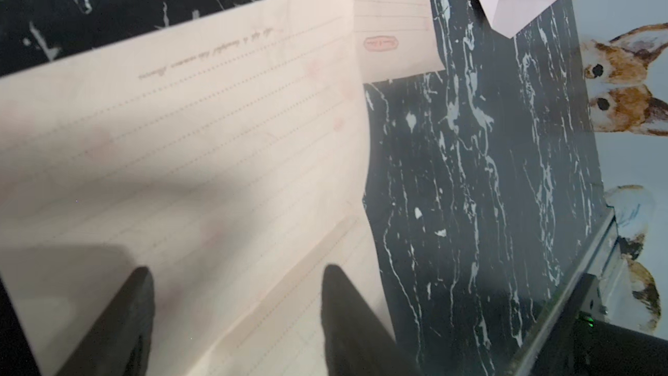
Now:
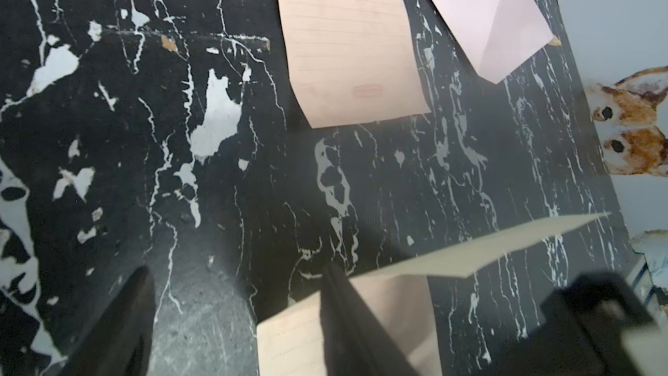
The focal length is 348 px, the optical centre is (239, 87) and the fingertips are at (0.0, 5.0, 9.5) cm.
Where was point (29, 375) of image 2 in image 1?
out of view
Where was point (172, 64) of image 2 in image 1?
[140, 1]
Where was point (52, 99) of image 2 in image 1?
out of view
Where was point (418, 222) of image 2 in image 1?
[426, 192]
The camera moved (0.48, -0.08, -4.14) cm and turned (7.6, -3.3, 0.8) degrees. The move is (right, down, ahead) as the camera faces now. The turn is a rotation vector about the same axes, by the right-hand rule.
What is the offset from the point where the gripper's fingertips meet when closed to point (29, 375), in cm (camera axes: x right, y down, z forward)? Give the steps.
Same point in image 1: out of view, so can't triangulate
Depth ~ 11.2 cm
Right of the camera ~ -6.8 cm
Down from the camera ~ 8.7 cm
Offset = (right, down, depth) - fingertips = (-6.8, 8.7, 11.2) - (0.0, 5.0, 9.5) = (-6.8, 3.7, 1.7) cm
Would closing now pinch that exact spot? no
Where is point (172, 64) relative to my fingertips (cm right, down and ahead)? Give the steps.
Same point in image 1: (140, 1)
Lens distortion: small, but non-square pixels can throw off triangulation
Depth ~ 16.3 cm
Right of the camera = (x - centre x) * depth / focal length = (172 - 239) * 16.3 / 348 = -3.1 cm
Down from the camera = (y - centre y) * depth / focal length = (64 - 87) * 16.3 / 348 = -1.1 cm
Offset = (right, down, depth) - fingertips = (-3.1, -1.1, 16.3) - (0.0, 5.0, 9.5) = (-3.1, -6.1, 6.8) cm
Would closing now pinch that exact spot? no
